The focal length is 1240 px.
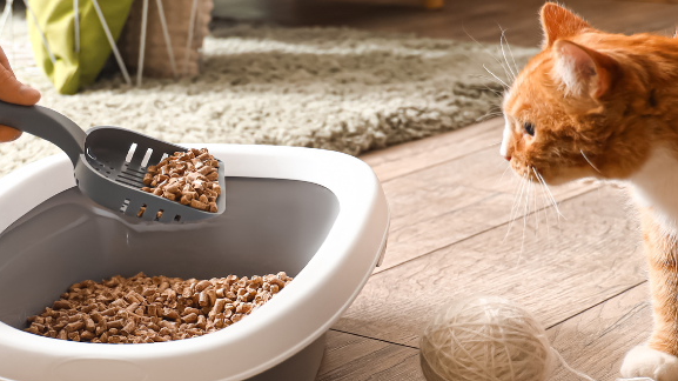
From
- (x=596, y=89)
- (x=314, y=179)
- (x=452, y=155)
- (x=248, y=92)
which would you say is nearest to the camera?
(x=596, y=89)

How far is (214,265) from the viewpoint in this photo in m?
1.23

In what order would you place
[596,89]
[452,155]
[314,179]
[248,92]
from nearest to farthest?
[596,89] < [314,179] < [452,155] < [248,92]

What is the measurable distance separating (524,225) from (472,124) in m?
0.56

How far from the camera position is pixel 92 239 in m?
1.21

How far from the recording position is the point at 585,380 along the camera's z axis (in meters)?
1.12

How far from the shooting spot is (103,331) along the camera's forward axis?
1069 mm

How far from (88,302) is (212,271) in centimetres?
15

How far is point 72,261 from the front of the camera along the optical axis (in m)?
1.19

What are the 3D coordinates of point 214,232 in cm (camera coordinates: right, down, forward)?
(-12, 4, 123)

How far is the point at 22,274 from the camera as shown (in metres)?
1.11

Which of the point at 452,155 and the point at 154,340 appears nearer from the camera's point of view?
the point at 154,340

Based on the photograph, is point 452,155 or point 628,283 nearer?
point 628,283

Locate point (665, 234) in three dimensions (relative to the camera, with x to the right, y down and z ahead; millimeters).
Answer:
(283, 39, 1103)

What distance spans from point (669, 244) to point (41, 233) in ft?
1.86

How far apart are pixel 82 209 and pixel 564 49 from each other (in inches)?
19.9

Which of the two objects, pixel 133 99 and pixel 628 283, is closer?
pixel 628 283

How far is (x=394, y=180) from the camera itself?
1764mm

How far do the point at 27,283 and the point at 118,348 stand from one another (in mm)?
263

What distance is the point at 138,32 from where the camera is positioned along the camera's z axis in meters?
2.36

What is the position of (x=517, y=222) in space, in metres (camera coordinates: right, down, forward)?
(0.22, 0.04, 1.56)

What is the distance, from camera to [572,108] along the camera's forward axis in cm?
99

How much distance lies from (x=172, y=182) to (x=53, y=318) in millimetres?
163
